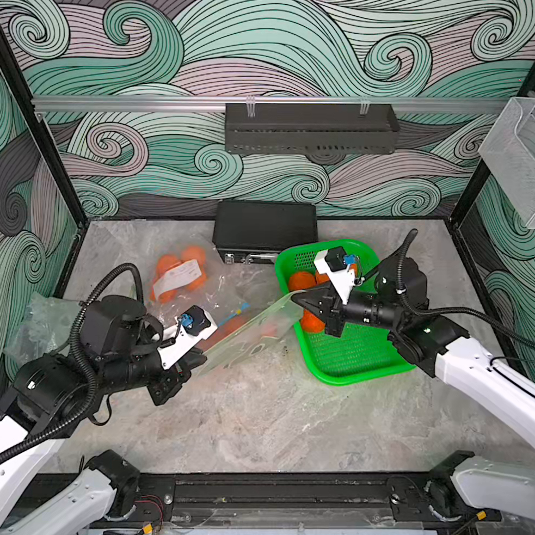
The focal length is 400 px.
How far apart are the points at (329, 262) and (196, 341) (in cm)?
24.5
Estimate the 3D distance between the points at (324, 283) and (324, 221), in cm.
58.1
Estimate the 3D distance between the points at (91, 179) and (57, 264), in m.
0.266
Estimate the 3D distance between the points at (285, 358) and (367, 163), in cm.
59.8
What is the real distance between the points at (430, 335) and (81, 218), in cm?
106.8
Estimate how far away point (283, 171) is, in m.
1.157
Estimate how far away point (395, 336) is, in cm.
60.6
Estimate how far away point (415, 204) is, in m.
1.246
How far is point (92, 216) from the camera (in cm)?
126.5
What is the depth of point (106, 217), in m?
1.265
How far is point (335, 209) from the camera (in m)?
1.256
